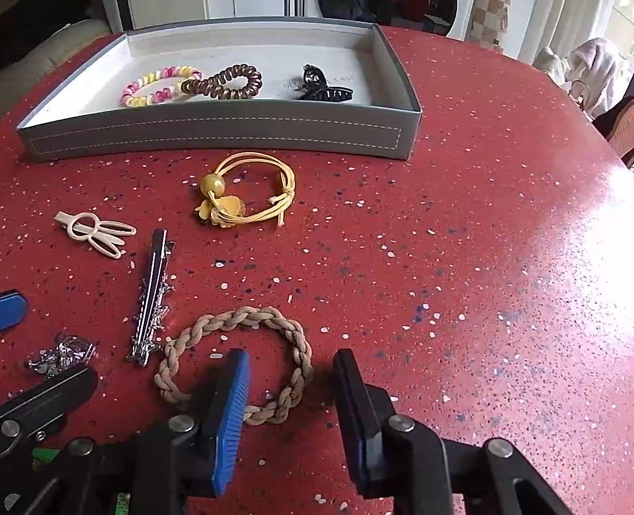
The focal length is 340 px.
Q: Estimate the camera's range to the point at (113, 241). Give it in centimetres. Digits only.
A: 15.4
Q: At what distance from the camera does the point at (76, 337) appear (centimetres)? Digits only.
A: 12.2
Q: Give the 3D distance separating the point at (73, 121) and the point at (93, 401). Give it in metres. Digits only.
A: 0.179
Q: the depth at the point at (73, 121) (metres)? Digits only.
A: 0.170
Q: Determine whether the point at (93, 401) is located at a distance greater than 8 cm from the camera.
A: Yes
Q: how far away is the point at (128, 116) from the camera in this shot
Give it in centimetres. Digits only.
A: 17.4
